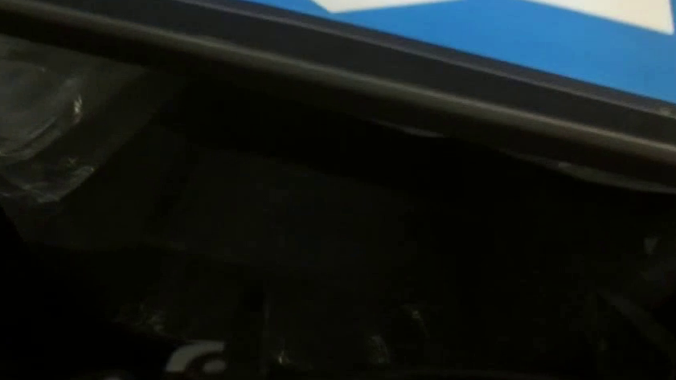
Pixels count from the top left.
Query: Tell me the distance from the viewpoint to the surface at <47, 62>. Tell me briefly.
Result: Depth: 28.7 centimetres.
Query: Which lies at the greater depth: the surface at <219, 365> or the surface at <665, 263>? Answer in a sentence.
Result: That's the surface at <665, 263>.
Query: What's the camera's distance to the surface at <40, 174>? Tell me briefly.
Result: Close to 35.6 centimetres.
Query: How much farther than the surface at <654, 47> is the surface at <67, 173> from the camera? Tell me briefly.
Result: 12.7 centimetres.
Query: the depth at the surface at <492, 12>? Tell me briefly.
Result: Depth: 24.1 centimetres.
